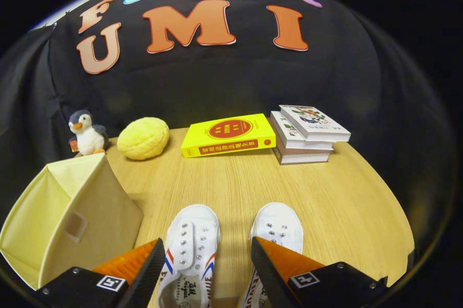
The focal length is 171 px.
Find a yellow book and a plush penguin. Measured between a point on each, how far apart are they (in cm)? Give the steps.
Yellow book: at (228, 135), depth ≈ 45.6 cm
Plush penguin: at (87, 132), depth ≈ 51.0 cm
Offset across the image ≈ 50.3 cm
Depth offset = 51.0 − 45.6 = 5.4 cm
Distance = √(offset across the image² + depth offset²) = √(50.3² + 5.4²) = 50.6 cm
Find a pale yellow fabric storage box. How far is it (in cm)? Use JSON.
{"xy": [75, 220], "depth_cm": 15.1}
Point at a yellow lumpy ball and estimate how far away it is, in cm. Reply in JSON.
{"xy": [143, 138], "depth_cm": 45.4}
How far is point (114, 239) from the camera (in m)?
0.217
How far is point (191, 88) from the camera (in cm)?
62.5
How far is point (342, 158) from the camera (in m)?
0.381
